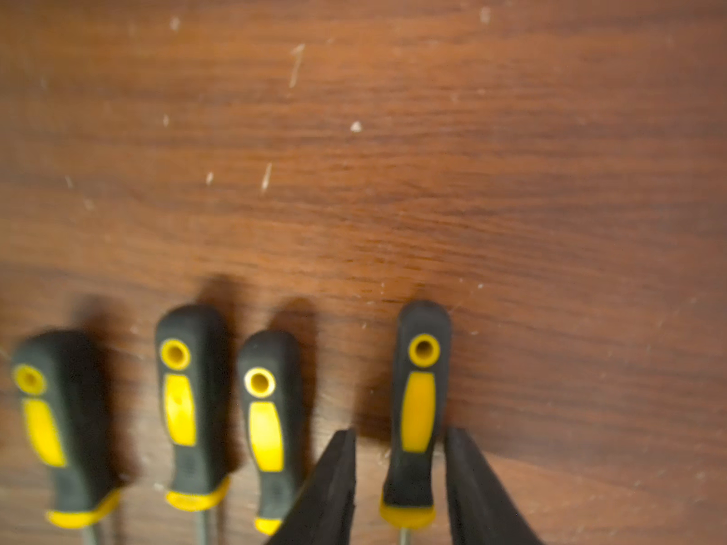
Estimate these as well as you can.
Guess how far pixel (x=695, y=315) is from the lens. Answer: Seen from the camera, pixel (x=695, y=315) lies at a depth of 9.0 cm.
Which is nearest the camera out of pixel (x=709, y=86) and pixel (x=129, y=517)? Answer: In the depth comparison of pixel (x=709, y=86) and pixel (x=129, y=517), the closer one is pixel (x=709, y=86).
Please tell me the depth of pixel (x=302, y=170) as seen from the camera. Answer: The camera sees pixel (x=302, y=170) at a depth of 9.4 cm.
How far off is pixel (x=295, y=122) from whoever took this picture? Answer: The distance between the lens and pixel (x=295, y=122) is 9.3 cm.
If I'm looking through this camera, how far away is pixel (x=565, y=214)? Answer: The estimated depth of pixel (x=565, y=214) from the camera is 9.0 cm.
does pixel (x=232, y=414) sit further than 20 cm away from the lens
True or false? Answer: false
